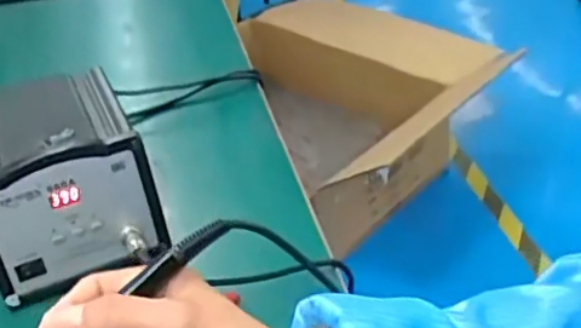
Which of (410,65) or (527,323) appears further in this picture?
(410,65)

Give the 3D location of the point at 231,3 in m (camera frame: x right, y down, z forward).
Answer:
(-0.195, -0.535, 2.302)

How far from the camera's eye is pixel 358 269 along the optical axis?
5.409ft

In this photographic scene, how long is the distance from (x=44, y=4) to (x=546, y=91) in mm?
2175

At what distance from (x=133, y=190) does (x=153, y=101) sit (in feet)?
0.747

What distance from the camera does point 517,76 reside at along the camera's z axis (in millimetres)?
2650

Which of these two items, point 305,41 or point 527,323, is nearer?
point 527,323

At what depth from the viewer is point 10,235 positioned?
50.5 cm

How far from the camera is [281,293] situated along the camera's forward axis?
1.630 ft

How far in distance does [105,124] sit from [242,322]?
0.251 metres

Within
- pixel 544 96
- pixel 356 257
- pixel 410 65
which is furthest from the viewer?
pixel 544 96

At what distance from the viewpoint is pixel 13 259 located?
512 millimetres

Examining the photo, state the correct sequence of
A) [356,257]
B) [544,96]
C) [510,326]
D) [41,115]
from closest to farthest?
[510,326]
[41,115]
[356,257]
[544,96]

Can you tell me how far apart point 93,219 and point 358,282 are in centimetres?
117.5

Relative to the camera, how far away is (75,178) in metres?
0.510

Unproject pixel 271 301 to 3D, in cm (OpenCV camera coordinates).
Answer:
(-1.3, 9.9, 49.9)

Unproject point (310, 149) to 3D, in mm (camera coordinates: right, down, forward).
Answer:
(55, -40, 1921)

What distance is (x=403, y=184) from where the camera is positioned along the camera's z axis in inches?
66.94

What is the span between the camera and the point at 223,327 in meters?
0.326

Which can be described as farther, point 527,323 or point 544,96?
point 544,96

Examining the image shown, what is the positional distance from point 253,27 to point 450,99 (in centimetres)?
70.4

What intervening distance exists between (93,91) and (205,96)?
16.9 centimetres

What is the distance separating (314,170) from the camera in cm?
187.6
